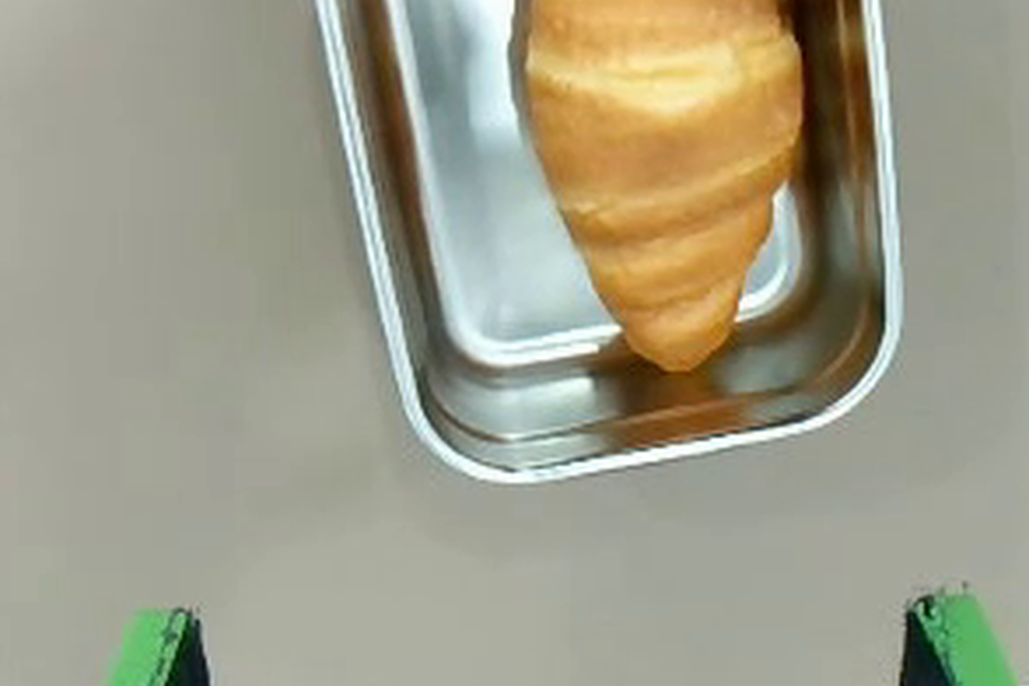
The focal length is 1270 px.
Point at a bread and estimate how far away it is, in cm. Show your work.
Position in the image: (659, 57)
Edge pixels: (526, 91), (799, 91)
Size in pixels = 799 − 526 = 273 px
Actual size ≈ 6.7 cm
Depth = focal length × actual size / size in pixels = 1270 × 6.7 / 273 = 31.2 cm
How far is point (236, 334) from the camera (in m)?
0.357
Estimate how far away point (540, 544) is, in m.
0.387
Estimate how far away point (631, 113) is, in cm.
29.5
